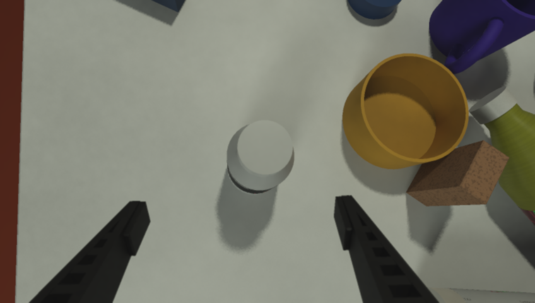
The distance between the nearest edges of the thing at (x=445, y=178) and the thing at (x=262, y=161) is 11 centimeters.
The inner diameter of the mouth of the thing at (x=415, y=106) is 8 centimeters.
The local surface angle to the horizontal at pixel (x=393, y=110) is 0°.
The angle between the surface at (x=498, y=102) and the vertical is 66°.
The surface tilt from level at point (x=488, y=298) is 65°.
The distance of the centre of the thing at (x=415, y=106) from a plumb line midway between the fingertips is 15 centimeters.
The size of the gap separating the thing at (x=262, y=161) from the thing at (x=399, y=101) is 6 centimeters.
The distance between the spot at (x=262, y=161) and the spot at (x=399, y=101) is 16 centimeters.
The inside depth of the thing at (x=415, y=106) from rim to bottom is 4 centimeters.
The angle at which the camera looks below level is 78°.
